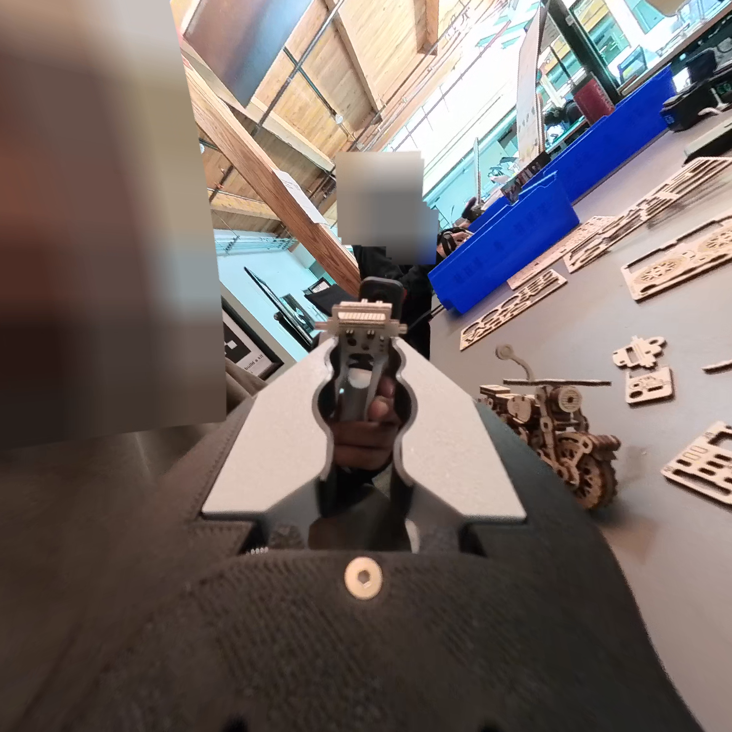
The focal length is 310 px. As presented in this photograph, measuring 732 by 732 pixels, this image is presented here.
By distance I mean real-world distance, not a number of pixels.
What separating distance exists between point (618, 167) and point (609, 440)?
874 millimetres

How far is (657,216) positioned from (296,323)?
0.917m

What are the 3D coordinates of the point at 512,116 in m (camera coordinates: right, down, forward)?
(2.364, -4.041, 4.966)

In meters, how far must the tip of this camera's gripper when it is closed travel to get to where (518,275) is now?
0.541

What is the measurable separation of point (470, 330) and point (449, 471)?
49.1 centimetres

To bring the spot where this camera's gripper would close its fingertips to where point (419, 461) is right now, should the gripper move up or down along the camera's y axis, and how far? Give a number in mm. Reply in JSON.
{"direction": "down", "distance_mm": 38}

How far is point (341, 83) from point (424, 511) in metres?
5.923

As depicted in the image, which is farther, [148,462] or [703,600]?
[148,462]

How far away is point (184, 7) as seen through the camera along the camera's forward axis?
5.992ft

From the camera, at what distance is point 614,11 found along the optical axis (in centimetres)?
380.2

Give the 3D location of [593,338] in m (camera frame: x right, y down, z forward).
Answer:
(0.199, -0.024, 0.268)

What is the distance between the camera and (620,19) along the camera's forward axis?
3780 millimetres

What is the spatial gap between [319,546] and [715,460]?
252mm

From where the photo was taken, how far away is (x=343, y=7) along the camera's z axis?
3089 mm

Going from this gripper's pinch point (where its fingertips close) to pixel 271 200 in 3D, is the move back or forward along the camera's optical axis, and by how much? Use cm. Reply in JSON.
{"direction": "forward", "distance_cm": 183.4}

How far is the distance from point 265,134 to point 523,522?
529.6cm

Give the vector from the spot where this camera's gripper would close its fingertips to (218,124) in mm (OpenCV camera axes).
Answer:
(-905, -1469, 1734)

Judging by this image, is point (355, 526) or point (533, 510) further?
point (355, 526)

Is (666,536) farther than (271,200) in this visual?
No

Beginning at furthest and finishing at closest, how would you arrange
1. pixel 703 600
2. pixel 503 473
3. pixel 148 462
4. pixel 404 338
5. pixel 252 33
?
pixel 252 33 → pixel 404 338 → pixel 148 462 → pixel 703 600 → pixel 503 473

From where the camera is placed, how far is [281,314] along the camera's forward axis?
1015 millimetres

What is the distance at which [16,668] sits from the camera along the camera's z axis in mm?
144

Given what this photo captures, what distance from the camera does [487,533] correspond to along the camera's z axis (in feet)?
0.197

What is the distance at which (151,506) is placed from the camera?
0.210 ft

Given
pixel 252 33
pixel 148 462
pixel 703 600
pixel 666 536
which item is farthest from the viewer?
pixel 252 33

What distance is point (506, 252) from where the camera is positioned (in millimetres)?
598

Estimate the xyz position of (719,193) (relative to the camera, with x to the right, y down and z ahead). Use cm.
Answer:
(35.4, -17.2, 30.7)
